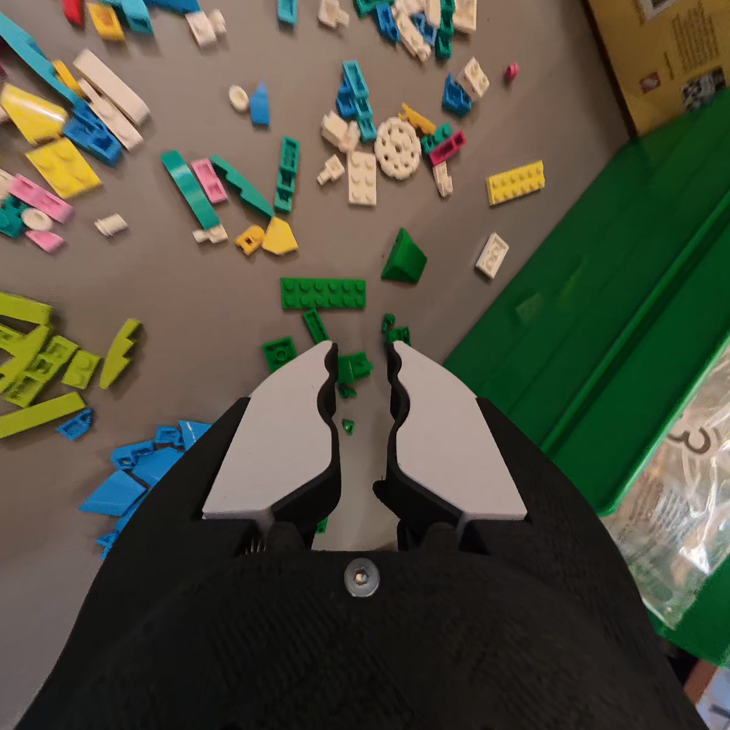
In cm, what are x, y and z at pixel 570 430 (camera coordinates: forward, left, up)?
(11.6, -7.8, -2.5)

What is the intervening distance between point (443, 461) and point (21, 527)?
0.197 metres

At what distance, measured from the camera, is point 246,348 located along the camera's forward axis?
164mm

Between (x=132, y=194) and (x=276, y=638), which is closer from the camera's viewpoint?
(x=276, y=638)

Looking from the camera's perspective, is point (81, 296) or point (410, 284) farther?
point (410, 284)

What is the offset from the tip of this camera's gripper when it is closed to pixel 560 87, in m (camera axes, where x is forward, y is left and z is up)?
(0.062, -0.133, 0.179)

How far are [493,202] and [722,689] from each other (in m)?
1.528

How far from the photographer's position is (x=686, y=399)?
0.314 ft

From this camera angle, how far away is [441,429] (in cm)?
8.3

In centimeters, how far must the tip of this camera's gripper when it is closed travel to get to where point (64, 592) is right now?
19.4

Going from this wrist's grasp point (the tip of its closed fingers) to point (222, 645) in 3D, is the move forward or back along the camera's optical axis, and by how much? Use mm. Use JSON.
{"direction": "back", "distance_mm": 102}

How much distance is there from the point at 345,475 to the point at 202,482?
145mm

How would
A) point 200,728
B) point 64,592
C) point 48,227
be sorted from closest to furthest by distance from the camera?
point 200,728 < point 48,227 < point 64,592

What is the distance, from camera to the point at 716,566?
0.587 feet

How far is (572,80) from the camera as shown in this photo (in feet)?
0.687

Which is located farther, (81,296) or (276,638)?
(81,296)

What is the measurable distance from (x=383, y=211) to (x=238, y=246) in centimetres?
8.4

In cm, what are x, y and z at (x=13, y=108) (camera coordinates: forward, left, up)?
(11.2, 12.8, 9.3)

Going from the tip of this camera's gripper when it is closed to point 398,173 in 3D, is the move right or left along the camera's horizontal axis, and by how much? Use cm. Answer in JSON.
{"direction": "right", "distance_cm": 1.9}

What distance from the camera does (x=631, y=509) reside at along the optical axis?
0.561ft

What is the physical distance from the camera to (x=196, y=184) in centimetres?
13.5

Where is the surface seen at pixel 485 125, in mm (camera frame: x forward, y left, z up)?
(191, -75, 150)

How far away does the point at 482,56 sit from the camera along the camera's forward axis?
18.1 cm

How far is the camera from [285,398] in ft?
0.309

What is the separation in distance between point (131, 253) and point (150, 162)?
4.0 centimetres

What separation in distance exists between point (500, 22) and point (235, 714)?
0.985ft

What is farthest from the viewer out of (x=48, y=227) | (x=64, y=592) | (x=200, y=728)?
(x=64, y=592)
